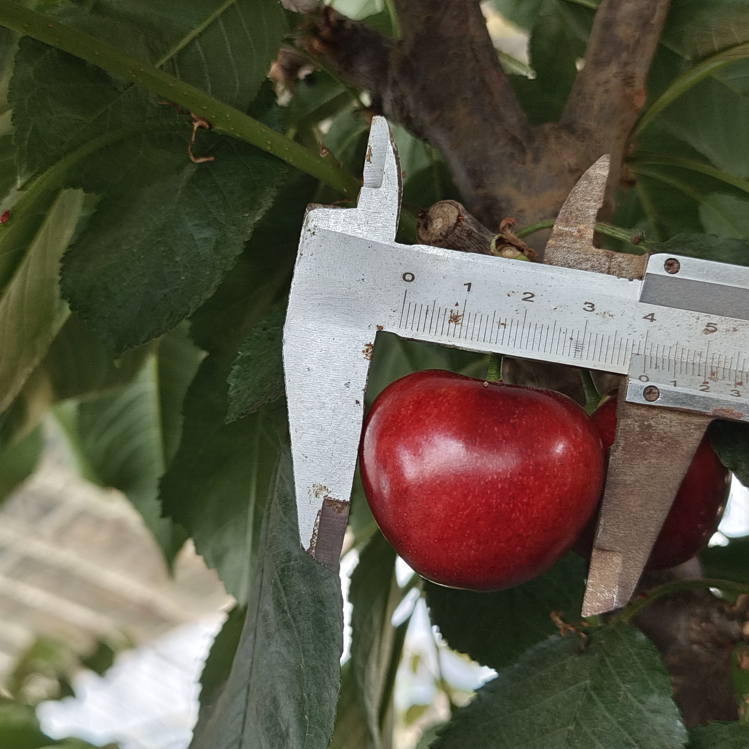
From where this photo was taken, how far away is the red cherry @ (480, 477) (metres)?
0.209

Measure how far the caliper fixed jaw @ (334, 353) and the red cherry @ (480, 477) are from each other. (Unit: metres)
0.030

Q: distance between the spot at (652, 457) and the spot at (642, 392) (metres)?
0.012

